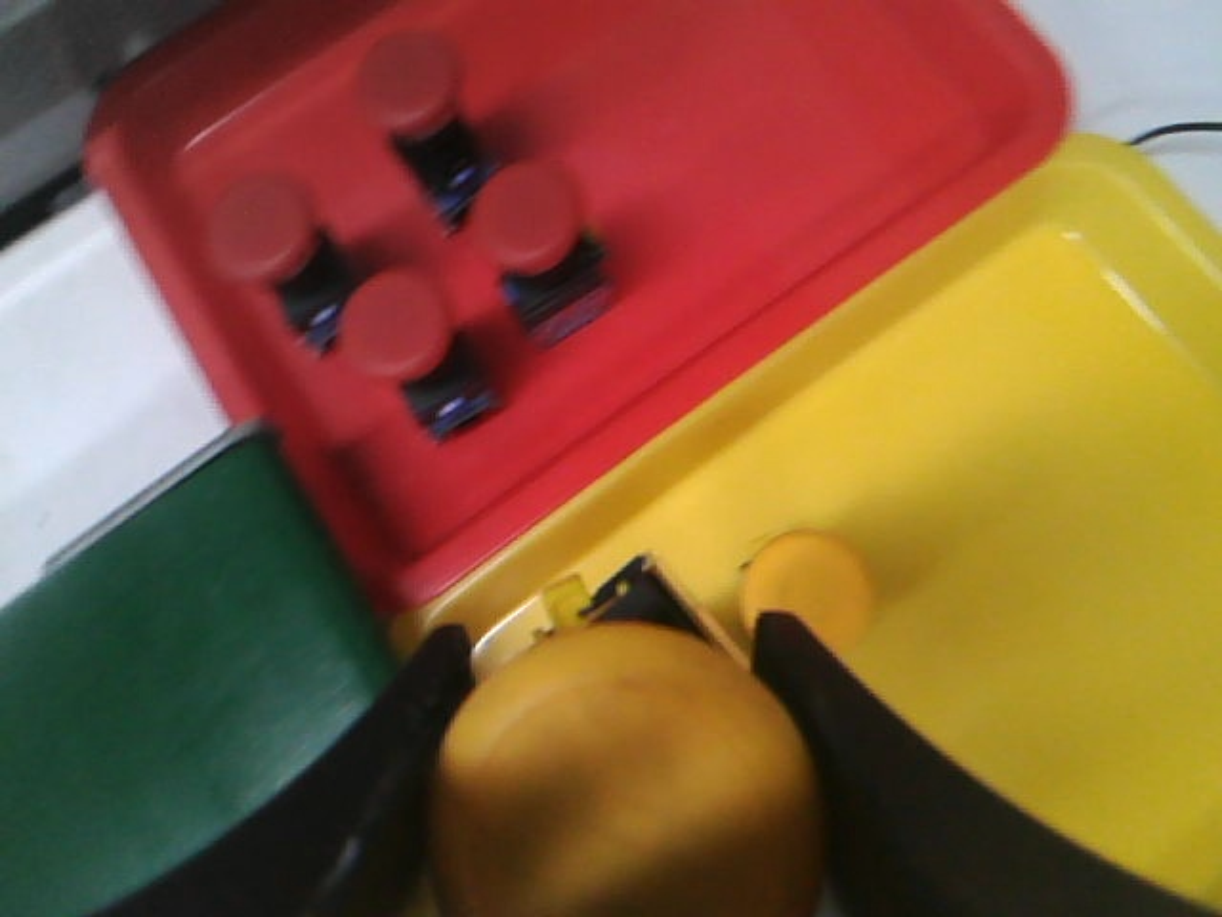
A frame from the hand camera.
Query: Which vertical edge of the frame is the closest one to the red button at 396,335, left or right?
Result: left
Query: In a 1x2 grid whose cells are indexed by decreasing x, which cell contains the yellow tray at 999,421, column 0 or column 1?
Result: column 0
